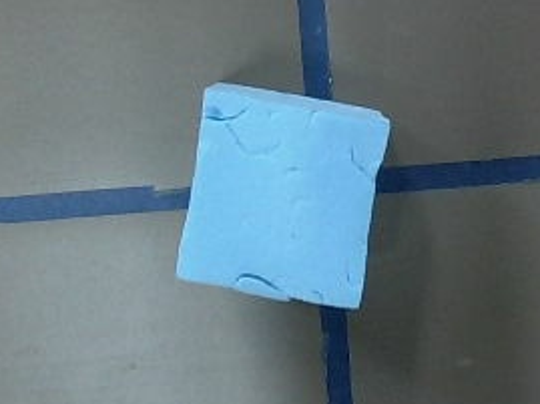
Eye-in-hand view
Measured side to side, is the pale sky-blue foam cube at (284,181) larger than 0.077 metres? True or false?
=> False
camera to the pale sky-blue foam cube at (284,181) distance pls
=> 0.288 metres from the camera.
